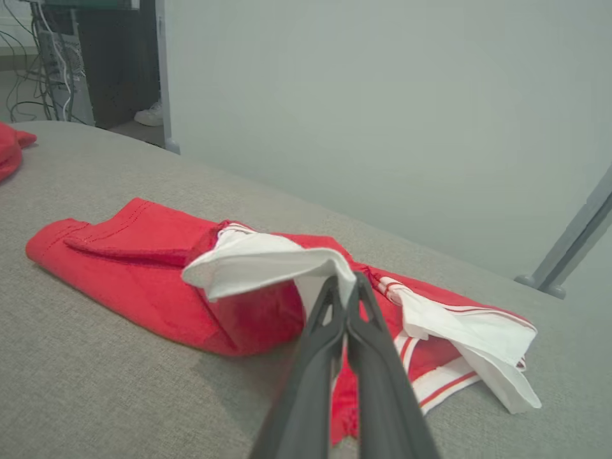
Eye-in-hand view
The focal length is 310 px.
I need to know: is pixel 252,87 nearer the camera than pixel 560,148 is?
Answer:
No
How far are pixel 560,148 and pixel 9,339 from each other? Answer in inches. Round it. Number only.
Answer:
29
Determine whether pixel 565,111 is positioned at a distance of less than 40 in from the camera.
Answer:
Yes
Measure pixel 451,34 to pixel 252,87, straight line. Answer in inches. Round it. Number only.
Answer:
16
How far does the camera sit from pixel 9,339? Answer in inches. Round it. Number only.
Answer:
8
